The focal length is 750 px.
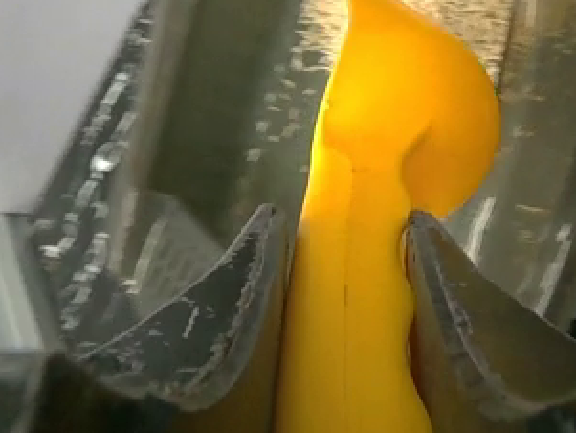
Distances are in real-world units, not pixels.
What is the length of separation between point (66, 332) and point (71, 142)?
0.524 feet

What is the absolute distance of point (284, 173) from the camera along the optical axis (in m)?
0.439

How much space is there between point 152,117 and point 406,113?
0.871 feet

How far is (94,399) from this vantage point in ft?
0.140

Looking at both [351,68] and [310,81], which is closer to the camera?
[351,68]

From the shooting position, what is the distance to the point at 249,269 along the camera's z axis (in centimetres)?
11.3

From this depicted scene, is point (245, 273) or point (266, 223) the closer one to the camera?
point (245, 273)

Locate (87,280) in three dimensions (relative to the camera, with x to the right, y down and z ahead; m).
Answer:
(-0.159, 0.050, 0.626)

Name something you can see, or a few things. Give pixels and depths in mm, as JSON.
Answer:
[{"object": "scoop", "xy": [398, 104], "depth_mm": 178}]

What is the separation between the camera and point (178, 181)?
1.410 feet

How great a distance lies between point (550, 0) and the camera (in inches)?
8.50

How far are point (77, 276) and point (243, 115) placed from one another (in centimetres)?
26.2

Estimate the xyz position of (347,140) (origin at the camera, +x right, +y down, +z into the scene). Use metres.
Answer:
(0.013, -0.017, 0.168)

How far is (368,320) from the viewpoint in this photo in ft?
0.388

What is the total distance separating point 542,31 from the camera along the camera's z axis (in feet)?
0.719

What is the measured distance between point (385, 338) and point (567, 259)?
148 mm

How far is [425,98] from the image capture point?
180 mm

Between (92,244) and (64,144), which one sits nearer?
(92,244)
